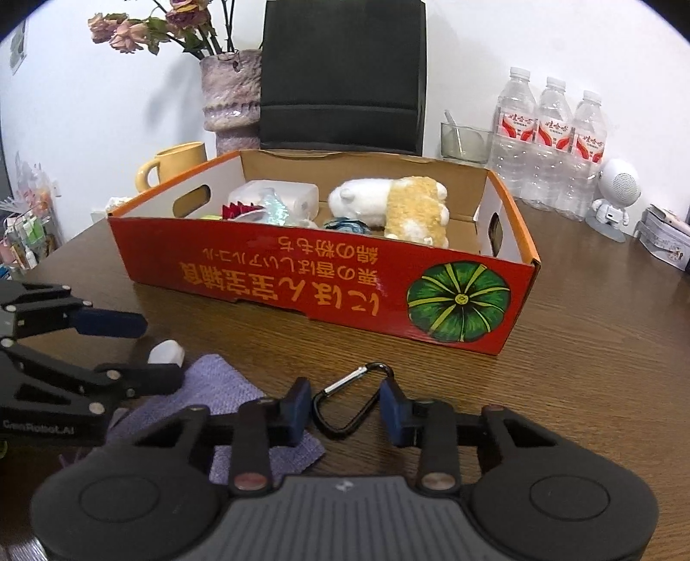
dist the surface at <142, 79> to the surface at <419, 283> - 36.6in
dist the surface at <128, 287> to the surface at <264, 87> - 14.8in
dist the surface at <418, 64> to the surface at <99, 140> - 41.0in
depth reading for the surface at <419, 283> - 6.9in
